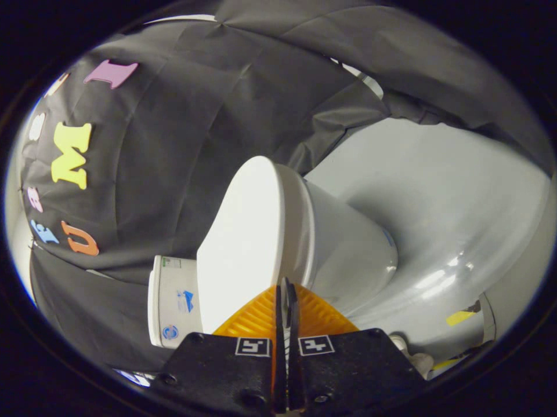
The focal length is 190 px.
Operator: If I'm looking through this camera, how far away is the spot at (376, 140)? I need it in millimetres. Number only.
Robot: 599
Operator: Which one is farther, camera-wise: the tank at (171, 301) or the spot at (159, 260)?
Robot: spot at (159, 260)
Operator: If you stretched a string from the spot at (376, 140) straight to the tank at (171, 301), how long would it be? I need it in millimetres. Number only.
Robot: 934
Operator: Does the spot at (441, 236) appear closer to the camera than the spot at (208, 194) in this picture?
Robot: yes
